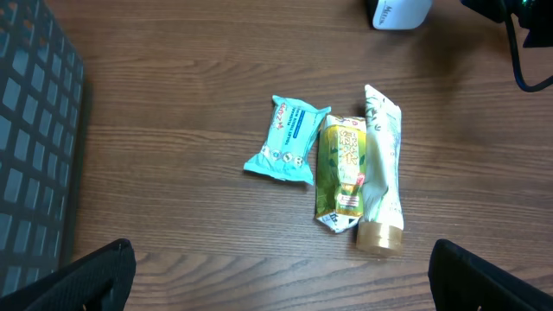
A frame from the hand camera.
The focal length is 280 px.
- Relative to the hand, does the tube near (381, 221) fall on the left or right?
Options: right | left
- right
- Exercise: find the lateral displacement from the fingertips to the packet near (279, 162). In mm, please.
- Right: 2 millimeters
